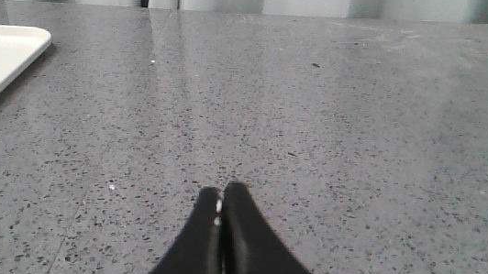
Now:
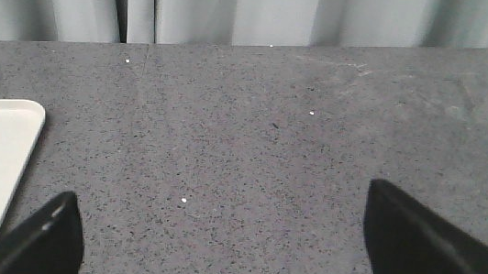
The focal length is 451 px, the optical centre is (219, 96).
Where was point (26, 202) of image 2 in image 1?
[14, 103]
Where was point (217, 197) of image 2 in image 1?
[249, 111]
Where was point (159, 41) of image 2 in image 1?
[183, 8]
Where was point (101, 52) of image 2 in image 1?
[119, 11]
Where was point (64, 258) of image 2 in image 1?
on the gripper
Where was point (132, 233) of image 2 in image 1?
[141, 132]
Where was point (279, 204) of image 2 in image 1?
[326, 121]
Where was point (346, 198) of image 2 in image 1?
[411, 120]
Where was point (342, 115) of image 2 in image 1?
[394, 62]
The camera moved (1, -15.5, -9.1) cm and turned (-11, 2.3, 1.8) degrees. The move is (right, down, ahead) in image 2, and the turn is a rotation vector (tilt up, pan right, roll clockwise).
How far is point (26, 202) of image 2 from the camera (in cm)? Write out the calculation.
In image 1: (14, 103)
Lens distortion: small
Corrected for the turn = (14, 103) rotated by (11, -2.3, -1.8) degrees = (-13, 22)
Parallax in y = 22 - 202 = -180 px
Pixels from centre = 22 - 96 = -74 px
Depth = (focal length * move down - pixels from centre * move ahead) / parallax = (451 * (-15.5) - (-74) * (-9.1)) / (-180) = (-6990.5 - 673.4) / (-180) = -7663.9 / (-180) = 42.6 cm
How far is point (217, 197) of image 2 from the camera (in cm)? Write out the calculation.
In image 1: (249, 111)
Lens distortion: small
Corrected for the turn = (249, 111) rotated by (11, -2.3, -1.8) degrees = (230, 23)
Parallax in y = 23 - 197 = -174 px
Pixels from centre = 23 - 96 = -73 px
Depth = (focal length * move down - pixels from centre * move ahead) / parallax = (451 * (-15.5) - (-73) * (-9.1)) / (-174) = (-6990.5 - 664.3) / (-174) = -7654.8 / (-174) = 44.0 cm
